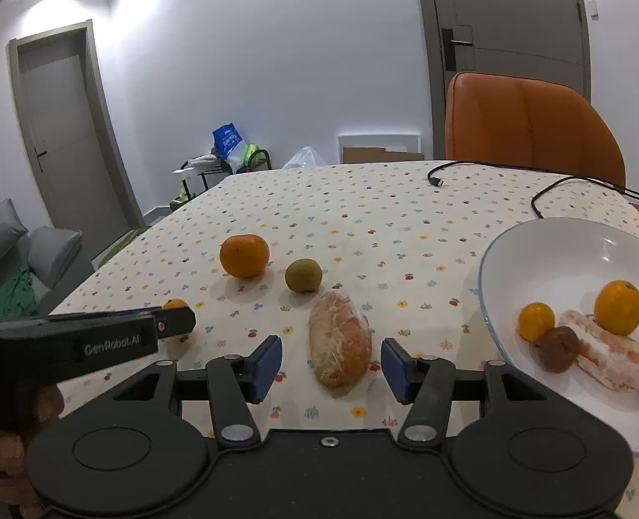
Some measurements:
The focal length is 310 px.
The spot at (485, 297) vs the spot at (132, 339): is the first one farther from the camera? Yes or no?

Yes

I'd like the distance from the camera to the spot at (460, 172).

408 mm

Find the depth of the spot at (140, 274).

312 mm

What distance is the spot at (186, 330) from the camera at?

199 mm

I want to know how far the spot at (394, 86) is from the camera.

1415 mm

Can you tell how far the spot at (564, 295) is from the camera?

175 mm

